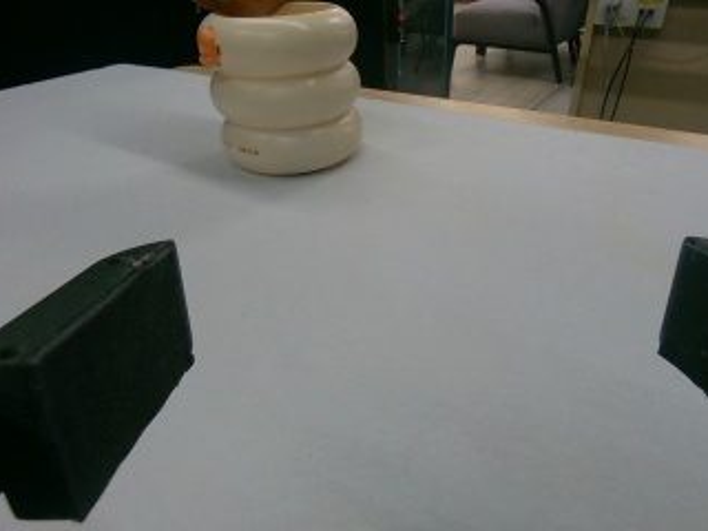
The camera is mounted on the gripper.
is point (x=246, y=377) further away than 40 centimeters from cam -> No
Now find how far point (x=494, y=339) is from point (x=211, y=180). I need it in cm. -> 23.5 centimeters
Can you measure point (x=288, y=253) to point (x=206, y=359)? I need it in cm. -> 7.9 centimeters
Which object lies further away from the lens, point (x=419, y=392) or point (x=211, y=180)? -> Point (x=211, y=180)
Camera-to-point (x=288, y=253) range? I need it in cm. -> 26.0 centimeters
